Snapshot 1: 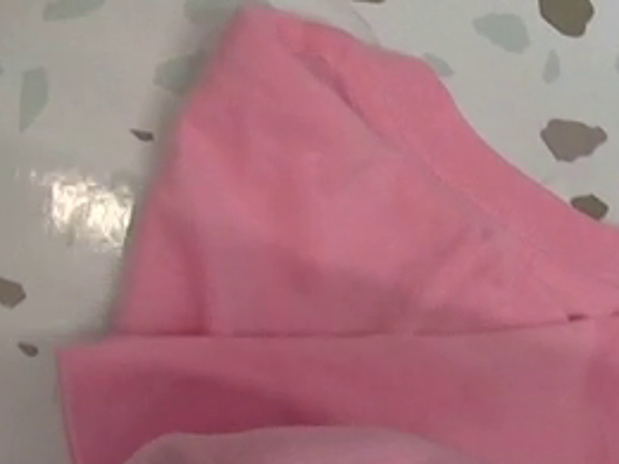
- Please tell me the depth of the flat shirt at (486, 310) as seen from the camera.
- roughly 26.0 cm
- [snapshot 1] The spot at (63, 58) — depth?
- roughly 22.9 cm
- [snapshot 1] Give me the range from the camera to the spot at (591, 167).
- roughly 27.7 cm
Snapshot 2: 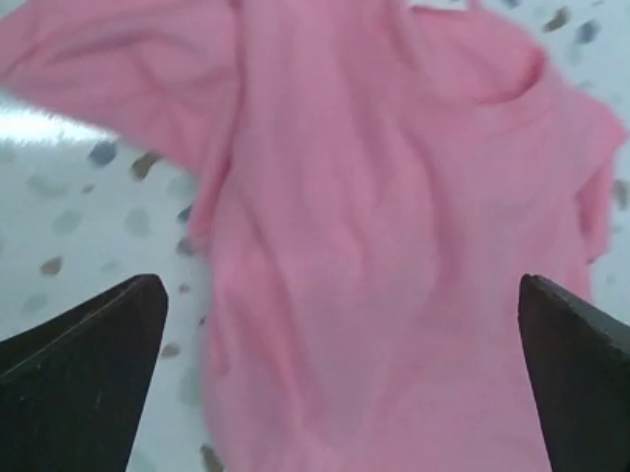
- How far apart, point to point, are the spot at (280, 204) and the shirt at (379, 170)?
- roughly 5.7 cm
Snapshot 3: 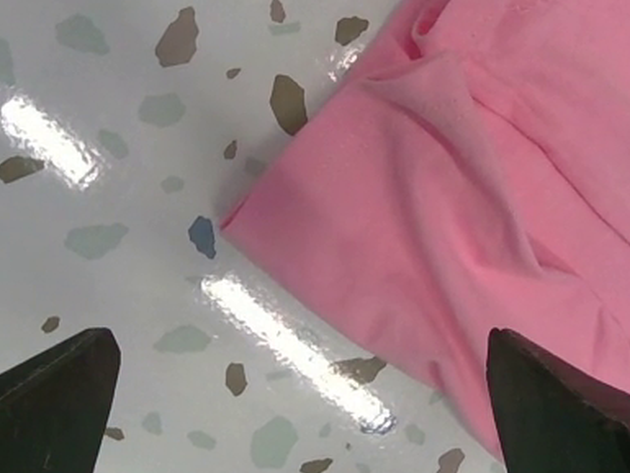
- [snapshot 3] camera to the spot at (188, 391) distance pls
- roughly 24.6 cm
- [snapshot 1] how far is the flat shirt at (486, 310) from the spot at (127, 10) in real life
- roughly 12.3 cm
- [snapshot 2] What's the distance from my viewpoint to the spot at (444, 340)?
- roughly 35.8 cm
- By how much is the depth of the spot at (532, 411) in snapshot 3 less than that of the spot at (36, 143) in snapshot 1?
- 11.2 cm
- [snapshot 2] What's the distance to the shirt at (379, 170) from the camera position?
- roughly 31.9 cm
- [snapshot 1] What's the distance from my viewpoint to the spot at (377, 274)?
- roughly 25.0 cm
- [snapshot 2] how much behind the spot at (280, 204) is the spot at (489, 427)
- roughly 6.5 cm
